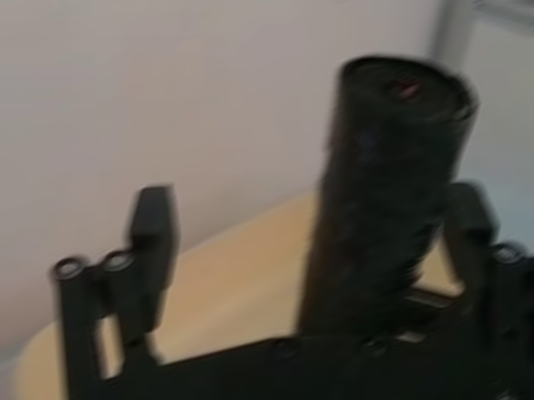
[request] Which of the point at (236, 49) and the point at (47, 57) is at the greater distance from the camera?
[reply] point at (236, 49)
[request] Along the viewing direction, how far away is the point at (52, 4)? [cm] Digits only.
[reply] 39.2
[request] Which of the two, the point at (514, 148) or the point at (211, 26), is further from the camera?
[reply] point at (514, 148)
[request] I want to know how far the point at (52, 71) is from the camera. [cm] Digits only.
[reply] 41.7
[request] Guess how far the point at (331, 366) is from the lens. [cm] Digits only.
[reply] 11.8
